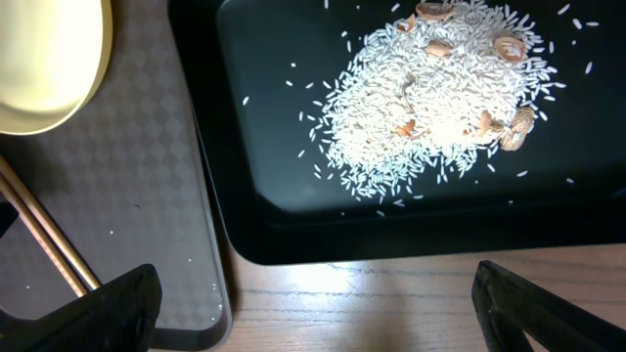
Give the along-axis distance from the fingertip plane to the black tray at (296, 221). about 137 mm
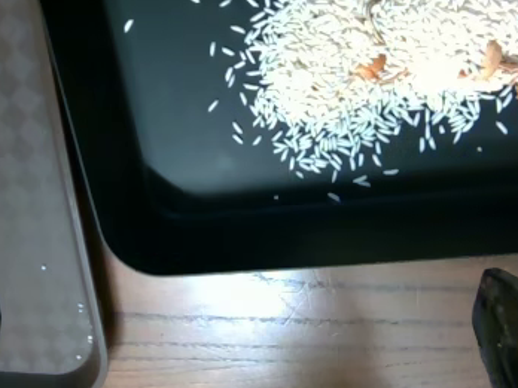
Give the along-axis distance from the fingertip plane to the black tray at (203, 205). about 138 mm
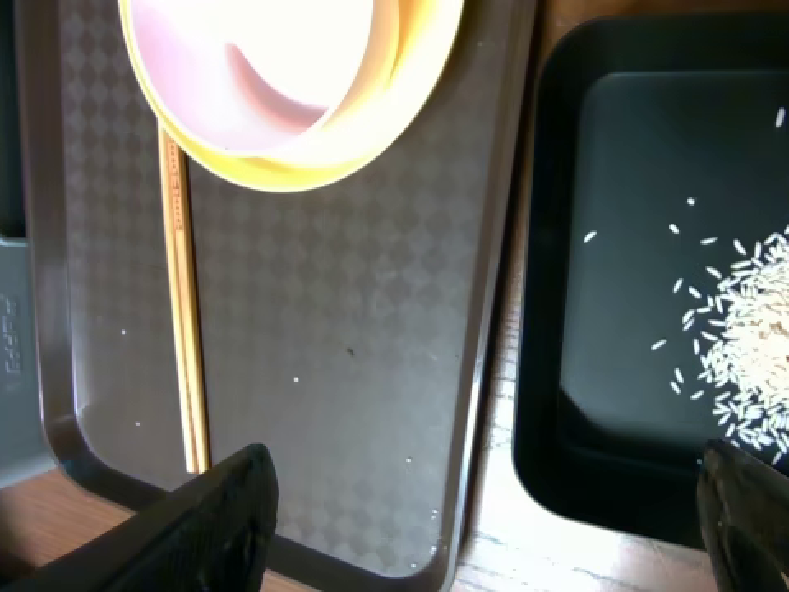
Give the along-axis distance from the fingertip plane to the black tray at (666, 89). about 152 mm
